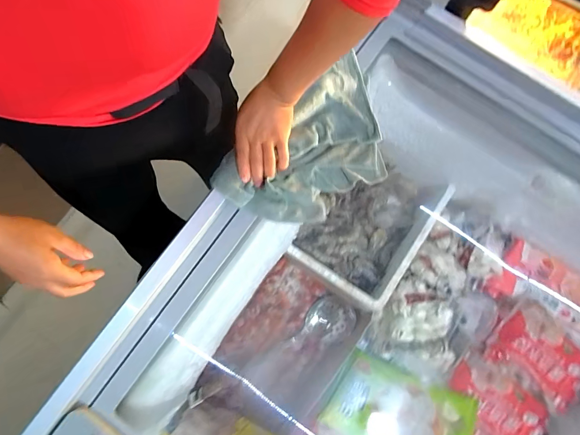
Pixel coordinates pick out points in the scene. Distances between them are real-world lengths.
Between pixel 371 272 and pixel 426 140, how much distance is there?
333 millimetres

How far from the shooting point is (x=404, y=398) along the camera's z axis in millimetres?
736

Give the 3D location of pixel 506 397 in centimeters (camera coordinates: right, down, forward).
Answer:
(48.8, 40.6, 75.2)

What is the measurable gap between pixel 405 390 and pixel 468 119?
0.596 metres

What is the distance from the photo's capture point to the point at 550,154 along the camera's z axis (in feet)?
2.046

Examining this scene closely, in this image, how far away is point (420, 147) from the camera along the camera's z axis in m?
0.789

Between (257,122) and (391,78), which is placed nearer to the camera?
(257,122)

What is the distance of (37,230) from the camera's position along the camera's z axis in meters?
0.378

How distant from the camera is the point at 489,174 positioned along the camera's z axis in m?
0.742

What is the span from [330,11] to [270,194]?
259mm

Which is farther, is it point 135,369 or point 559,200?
point 559,200

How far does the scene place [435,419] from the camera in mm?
695

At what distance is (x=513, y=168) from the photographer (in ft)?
2.261

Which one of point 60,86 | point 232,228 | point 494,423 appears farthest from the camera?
point 494,423

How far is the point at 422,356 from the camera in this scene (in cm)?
77.7

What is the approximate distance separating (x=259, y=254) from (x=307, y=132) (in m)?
0.235

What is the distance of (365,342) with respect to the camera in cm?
86.1

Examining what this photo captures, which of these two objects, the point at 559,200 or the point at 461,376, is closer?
the point at 559,200

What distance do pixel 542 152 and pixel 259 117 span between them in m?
0.540

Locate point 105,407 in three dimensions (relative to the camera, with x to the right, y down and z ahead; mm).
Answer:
(-262, 270, 464)

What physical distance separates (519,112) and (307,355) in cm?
68.8

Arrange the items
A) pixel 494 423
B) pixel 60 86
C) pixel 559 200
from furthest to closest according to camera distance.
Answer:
pixel 494 423 → pixel 559 200 → pixel 60 86

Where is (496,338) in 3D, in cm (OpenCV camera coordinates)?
(48.3, 28.2, 78.0)
